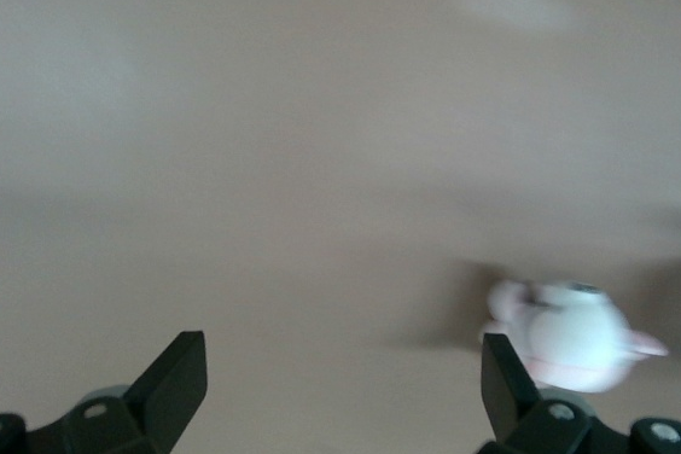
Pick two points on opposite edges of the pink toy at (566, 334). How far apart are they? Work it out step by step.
Actual size: about 16.9 cm
Endpoints: (506, 281), (619, 381)
Size in the image = sqrt((619 - 506)^2 + (381 - 281)^2) = 151 px
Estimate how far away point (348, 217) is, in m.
0.56
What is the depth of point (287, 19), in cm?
52.4
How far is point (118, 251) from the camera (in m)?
0.51
